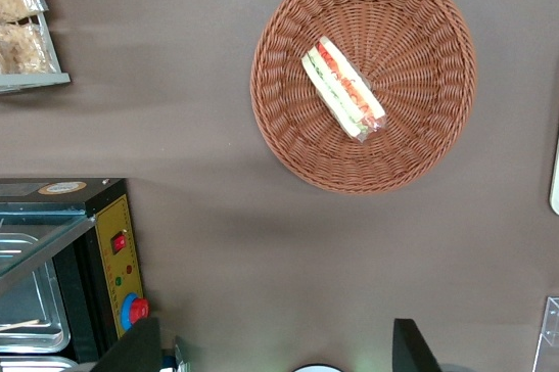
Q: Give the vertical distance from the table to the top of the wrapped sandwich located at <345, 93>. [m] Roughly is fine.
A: around 0.13 m
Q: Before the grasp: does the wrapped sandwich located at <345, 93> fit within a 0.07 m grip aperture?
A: yep
